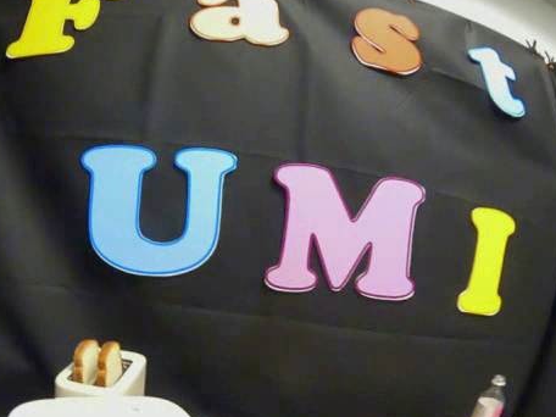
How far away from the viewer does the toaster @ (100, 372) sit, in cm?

56.9 cm

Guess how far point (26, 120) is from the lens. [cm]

74.3 cm

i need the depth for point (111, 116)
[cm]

78.5 cm

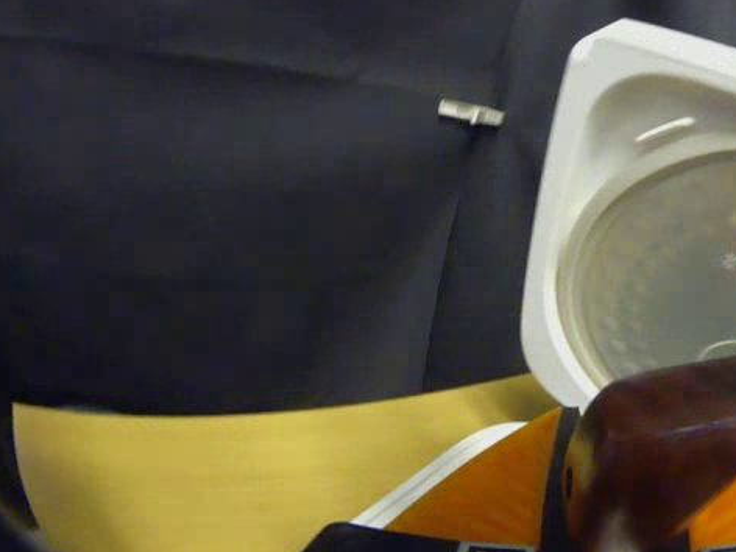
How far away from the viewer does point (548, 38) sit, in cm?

58.3 cm

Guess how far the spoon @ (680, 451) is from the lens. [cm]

5.8 cm

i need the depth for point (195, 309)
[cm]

92.6 cm

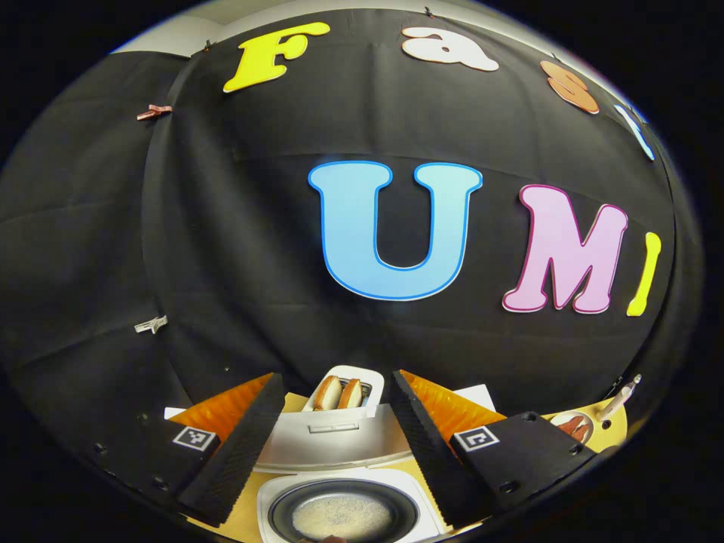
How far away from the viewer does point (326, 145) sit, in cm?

40.7 cm

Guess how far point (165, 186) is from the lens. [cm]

43.6 cm

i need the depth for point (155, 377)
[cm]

46.3 cm

